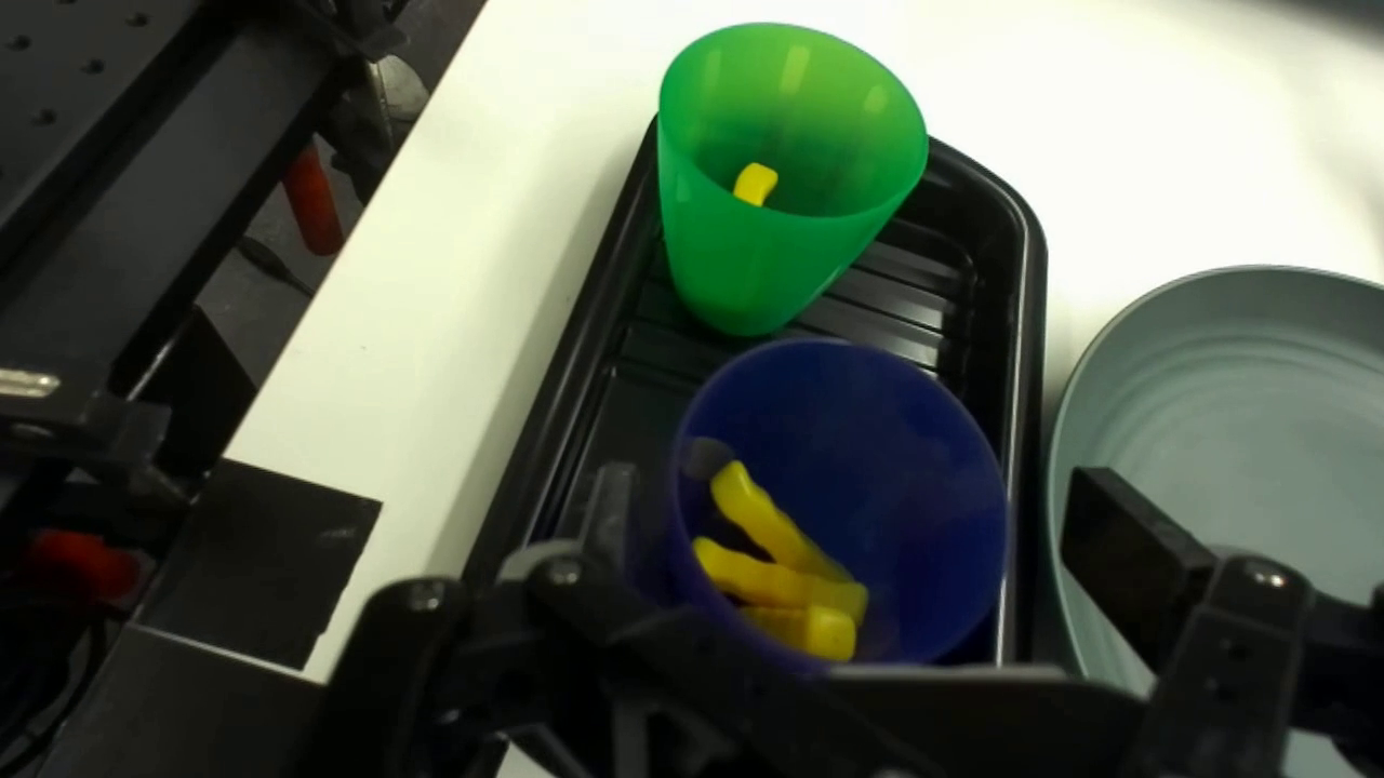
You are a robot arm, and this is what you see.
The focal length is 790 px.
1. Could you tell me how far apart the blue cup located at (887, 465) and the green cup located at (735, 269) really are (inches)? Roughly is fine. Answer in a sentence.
The blue cup located at (887, 465) and the green cup located at (735, 269) are 3 in apart.
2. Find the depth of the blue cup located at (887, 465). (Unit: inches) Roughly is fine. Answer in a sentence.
Seen from the camera, the blue cup located at (887, 465) lies at a depth of 8 in.
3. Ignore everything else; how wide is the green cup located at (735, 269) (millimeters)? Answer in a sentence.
The span of the green cup located at (735, 269) from edge to edge is 74 mm.
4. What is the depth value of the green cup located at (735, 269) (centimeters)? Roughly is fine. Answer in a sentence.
The range from the camera to the green cup located at (735, 269) is 23 cm.
